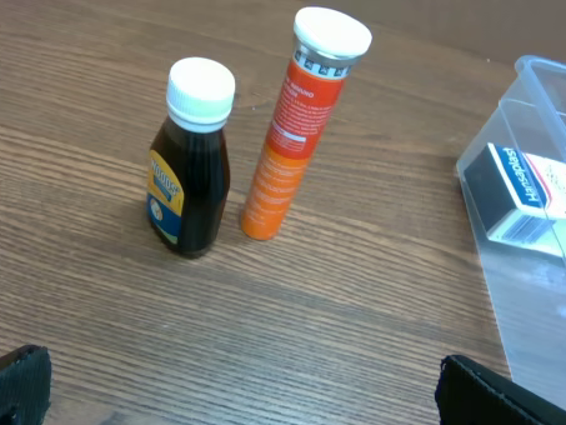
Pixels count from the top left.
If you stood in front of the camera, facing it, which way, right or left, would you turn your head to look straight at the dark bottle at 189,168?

right

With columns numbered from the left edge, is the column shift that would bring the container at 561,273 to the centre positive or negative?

negative

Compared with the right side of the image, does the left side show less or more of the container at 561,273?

less

